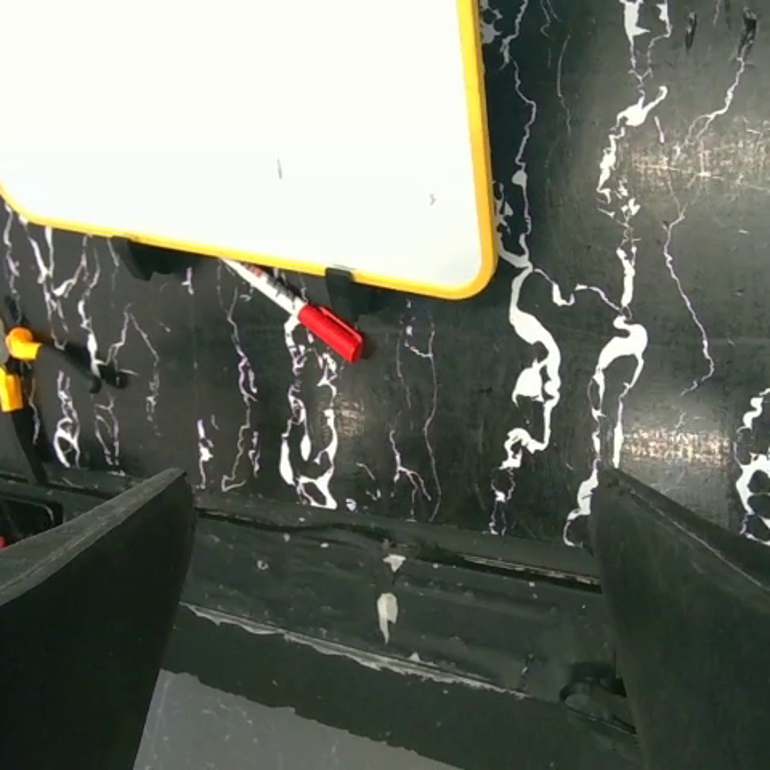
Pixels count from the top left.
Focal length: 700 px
Q1. What is the separation between the fingertips and the red cap located at column 320, row 320?
A1. Approximately 23.9cm.

Q2. Tool tip moves 10cm along its heading. Still short of the whiteboard located at column 244, row 129 afterwards? Return a boolean.
A2. True

Q3. For the next grasp on the whiteboard located at column 244, row 129, shift left or shift right?
A3. Left.

